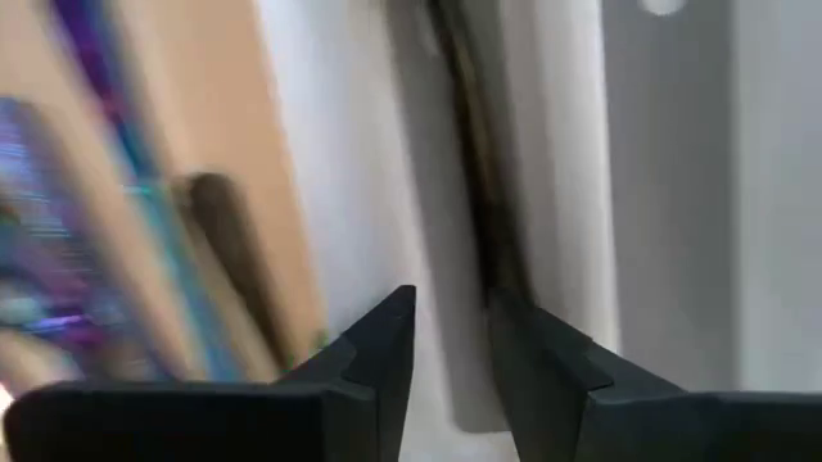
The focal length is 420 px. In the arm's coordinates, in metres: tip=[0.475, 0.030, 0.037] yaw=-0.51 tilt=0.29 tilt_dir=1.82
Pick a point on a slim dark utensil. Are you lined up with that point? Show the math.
Slim dark utensil: pixel (218, 211)
Where the gripper would land: (461, 286)
Error right in the image ≈ -0.081 m
Error up in the image ≈ 0.024 m
Image right, in the arm's axes = (cos(yaw), sin(yaw)) = (cos(-0.51), sin(-0.51)) = (0.873, -0.488)
Image up, in the arm's axes = (-sin(yaw), cos(yaw)) = (0.488, 0.873)
Move = error right × image right + error up × image up = -0.081 × (0.873, -0.488) + 0.024 × (0.488, 0.873) = (-0.059, 0.060) m
Target = tip + move = (0.475, 0.030) + (-0.059, 0.060) = (0.416, 0.090) m
Distance to move = √((-0.059)² + 0.060²) = 0.084 m
Lined up (within 0.02 m)? 0.084 ≥ 0.02, so no
